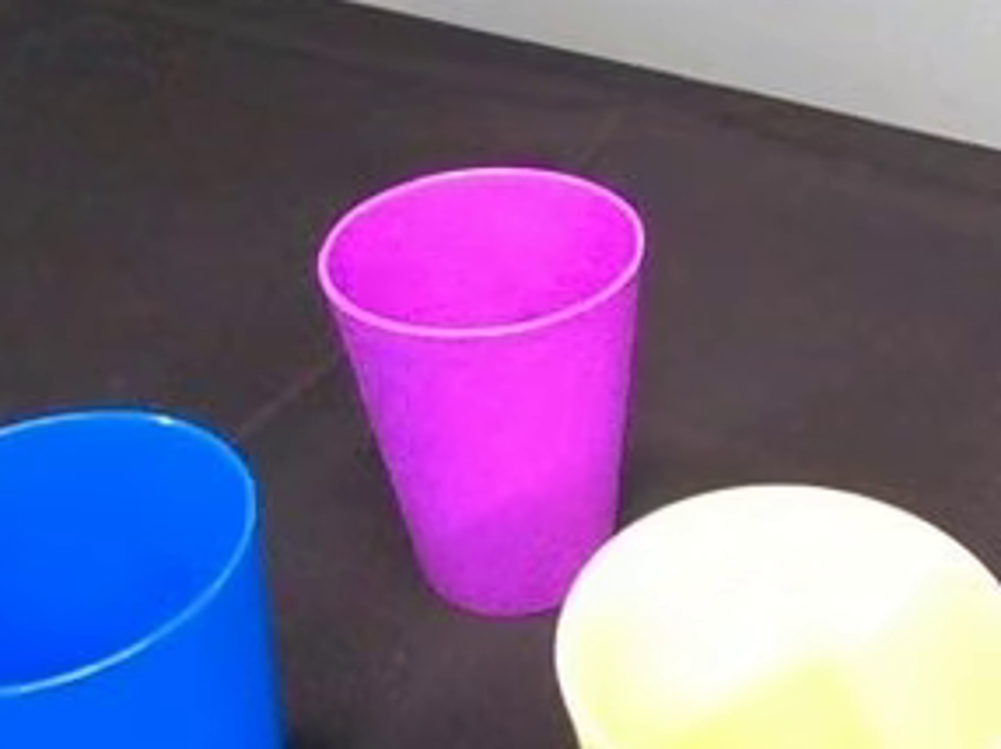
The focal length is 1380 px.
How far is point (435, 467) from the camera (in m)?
0.274
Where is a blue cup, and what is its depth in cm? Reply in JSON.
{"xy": [43, 600], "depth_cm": 24.4}
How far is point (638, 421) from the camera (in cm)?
36.1
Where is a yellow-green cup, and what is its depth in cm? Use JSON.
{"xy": [796, 670], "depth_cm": 22.6}
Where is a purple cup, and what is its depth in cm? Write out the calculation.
Pixel: (477, 285)
Edge pixels: (481, 169), (481, 610)
Size in pixels = 610 - 169 = 441 px
True size: about 9.5 cm
Distance from the camera = focal length * true size / size in pixels = 1380 * 9.5 / 441 = 29.7 cm
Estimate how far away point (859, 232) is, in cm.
43.0
